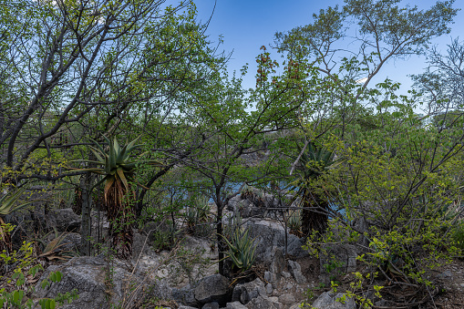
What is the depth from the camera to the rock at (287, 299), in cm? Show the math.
Edges: (278, 299), (295, 299)
Actual span parallel to the image plane ≈ 33.9 cm
Apparent span = 295 − 278 = 17 px
Focal length ≈ 300 px
Distance = focal length × actual span ÷ apparent span = 300 × 33.9 ÷ 17 = 598.2 cm
